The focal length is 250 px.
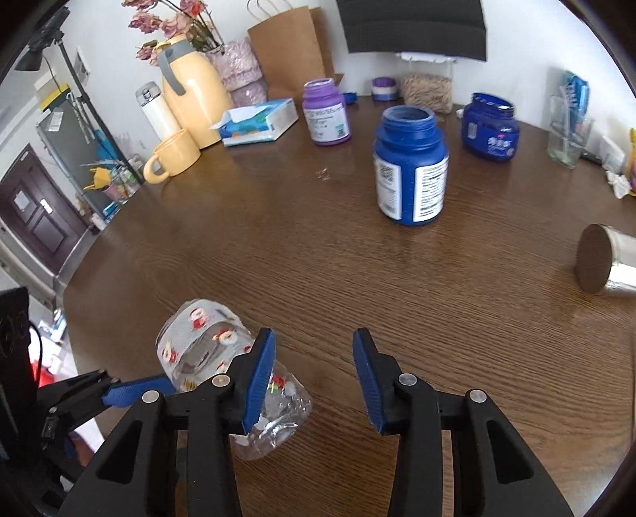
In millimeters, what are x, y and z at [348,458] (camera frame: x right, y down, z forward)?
(21, 121, 121)

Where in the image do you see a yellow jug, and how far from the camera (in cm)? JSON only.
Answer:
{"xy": [191, 95], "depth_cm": 38.5}

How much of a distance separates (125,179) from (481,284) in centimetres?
208.4

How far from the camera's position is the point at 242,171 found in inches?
14.06

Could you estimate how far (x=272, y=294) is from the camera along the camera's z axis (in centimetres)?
20.8

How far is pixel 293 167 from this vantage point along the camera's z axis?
322mm

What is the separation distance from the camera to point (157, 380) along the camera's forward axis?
136mm

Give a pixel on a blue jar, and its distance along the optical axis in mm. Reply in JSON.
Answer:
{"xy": [491, 127], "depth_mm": 203}

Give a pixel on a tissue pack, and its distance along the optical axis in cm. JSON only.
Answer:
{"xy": [258, 121], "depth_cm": 36.6}

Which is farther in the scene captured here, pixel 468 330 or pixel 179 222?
pixel 179 222

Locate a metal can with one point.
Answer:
[608, 260]

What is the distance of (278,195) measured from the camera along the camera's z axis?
0.951ft

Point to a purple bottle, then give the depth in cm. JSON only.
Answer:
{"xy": [326, 113], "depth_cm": 29.1}

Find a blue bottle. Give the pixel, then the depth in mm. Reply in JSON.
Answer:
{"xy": [410, 167], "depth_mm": 161}

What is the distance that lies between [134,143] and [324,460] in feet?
6.813

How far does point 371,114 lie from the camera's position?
15.19 inches

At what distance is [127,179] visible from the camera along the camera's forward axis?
133.5 cm

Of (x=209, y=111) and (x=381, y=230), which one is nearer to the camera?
(x=381, y=230)

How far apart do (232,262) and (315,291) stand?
0.099 metres

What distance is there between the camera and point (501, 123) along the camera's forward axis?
192 mm

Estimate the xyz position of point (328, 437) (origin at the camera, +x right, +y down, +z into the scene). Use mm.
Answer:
(9, 110, 132)

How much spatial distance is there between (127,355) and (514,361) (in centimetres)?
37.3

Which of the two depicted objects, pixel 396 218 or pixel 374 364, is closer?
pixel 374 364
